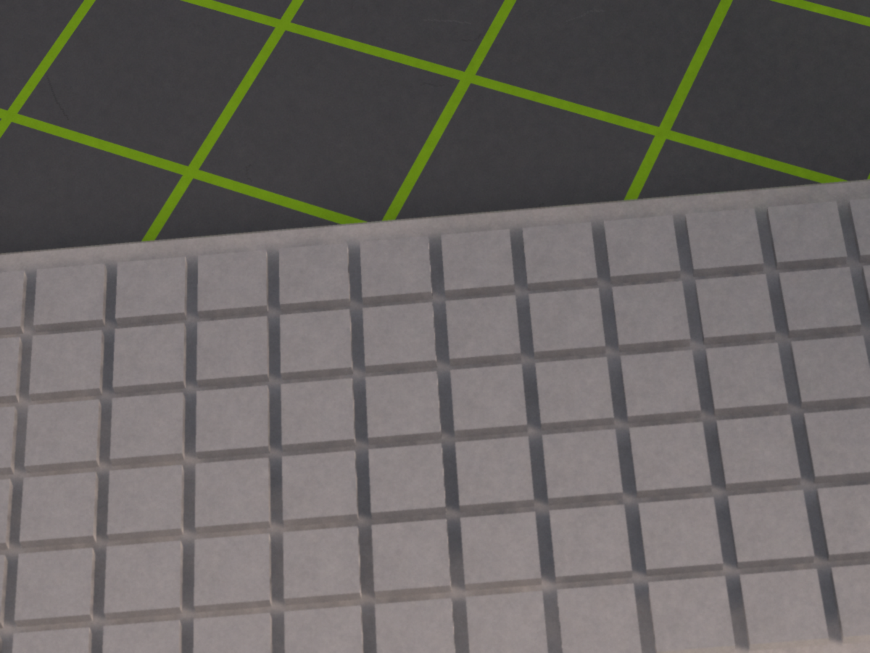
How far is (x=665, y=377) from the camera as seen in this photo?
0.484 meters

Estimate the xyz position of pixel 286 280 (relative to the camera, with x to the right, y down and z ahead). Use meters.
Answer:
(-0.034, -0.011, 0.507)

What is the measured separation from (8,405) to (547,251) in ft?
0.419

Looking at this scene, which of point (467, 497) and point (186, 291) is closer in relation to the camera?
point (467, 497)

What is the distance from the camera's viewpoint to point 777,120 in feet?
1.790

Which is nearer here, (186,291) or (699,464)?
(699,464)

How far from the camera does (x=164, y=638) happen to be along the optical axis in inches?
17.95

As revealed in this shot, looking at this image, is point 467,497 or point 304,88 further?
point 304,88

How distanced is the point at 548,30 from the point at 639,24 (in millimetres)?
23

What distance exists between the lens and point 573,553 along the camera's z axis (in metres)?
0.461

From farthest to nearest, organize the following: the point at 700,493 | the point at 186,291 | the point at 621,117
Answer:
the point at 621,117 → the point at 186,291 → the point at 700,493

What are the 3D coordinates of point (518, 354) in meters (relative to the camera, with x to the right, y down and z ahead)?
(0.019, 0.006, 0.491)

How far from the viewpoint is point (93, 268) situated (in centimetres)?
51.3

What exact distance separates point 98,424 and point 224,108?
0.355ft

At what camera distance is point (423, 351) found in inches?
19.40

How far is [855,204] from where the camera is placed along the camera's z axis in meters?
0.508

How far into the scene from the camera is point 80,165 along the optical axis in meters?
0.553

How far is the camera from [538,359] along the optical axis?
49.3 cm

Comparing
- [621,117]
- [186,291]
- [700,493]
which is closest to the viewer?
[700,493]

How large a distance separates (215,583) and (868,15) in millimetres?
230

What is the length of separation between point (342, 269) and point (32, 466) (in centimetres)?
8.4

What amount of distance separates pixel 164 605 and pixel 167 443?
4.0 cm

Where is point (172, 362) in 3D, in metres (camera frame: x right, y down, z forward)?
(-0.059, 0.008, 0.496)
